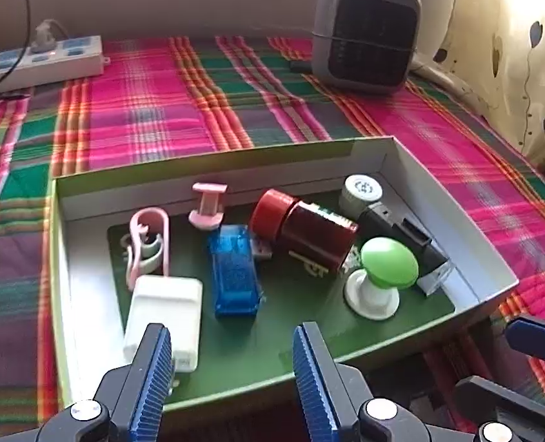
Pixel <498, 166> appears at a camera distance of 14.7 inches.
A straight line from pixel <230, 428> to pixel <525, 412> would be 4.8 inches long.
The depth at pixel <530, 78> is 19.8 inches.
Pixel <503, 230> is at a depth of 11.5 inches.
